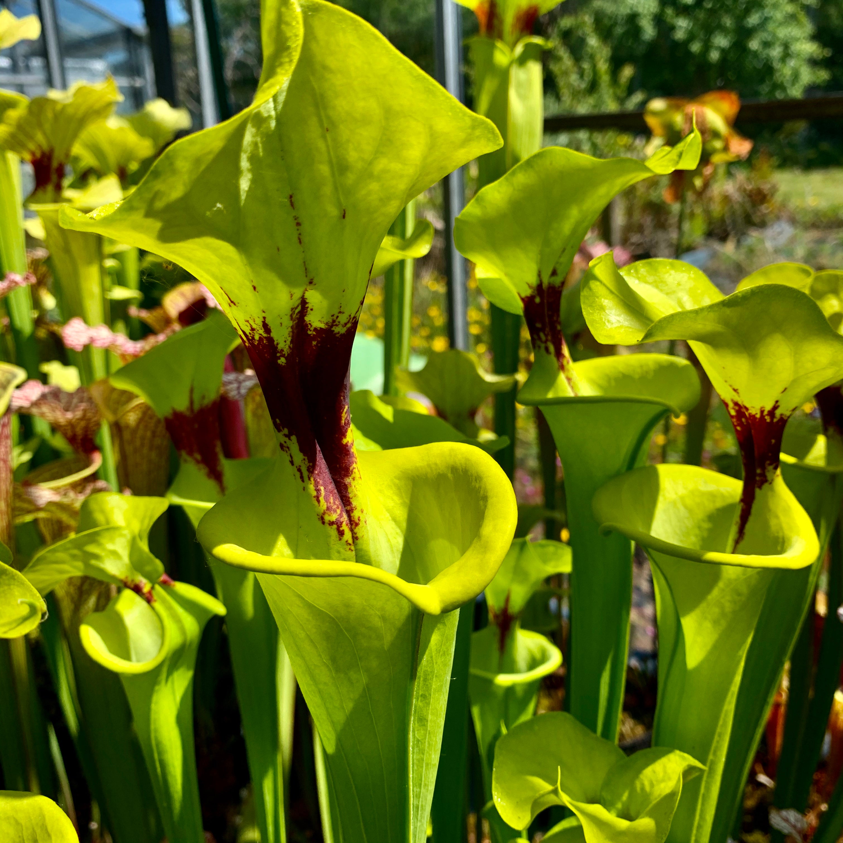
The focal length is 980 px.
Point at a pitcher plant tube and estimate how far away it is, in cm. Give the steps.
Position in the image: (585, 389)
Edge pixels: (551, 149), (615, 735)
Size in the image = √((615 − 551)² + (735 − 149)²) = 589 px
Physical size ≈ 21.0 cm
Depth = focal length × physical size ÷ size in the image = 980 × 21.0 ÷ 589 = 34.9 cm
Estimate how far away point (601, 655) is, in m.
0.38
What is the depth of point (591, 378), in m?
0.37
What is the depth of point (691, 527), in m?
0.34
